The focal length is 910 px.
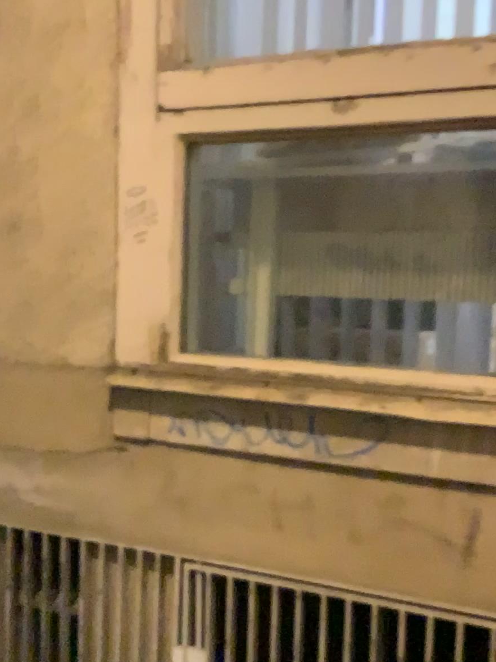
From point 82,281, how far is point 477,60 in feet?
3.01

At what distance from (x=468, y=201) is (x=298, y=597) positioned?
3.09 feet

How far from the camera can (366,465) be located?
168 cm

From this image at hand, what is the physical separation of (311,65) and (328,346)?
56cm

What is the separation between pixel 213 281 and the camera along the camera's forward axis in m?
2.24

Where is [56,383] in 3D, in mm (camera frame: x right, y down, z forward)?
(-423, 118, 2018)

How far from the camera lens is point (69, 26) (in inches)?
77.2

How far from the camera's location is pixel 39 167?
201 cm

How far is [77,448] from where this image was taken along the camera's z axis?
78.7 inches

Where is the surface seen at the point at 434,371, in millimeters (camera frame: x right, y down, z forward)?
(336, 73, 1638)

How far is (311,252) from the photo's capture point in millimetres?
1945

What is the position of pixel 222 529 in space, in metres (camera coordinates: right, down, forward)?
(-0.05, 0.40, 1.83)

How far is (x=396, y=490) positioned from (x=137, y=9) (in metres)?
1.08

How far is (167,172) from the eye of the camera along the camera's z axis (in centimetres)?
187

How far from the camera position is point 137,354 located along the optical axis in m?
1.90

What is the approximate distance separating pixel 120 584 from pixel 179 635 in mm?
182

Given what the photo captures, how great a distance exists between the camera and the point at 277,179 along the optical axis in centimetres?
201
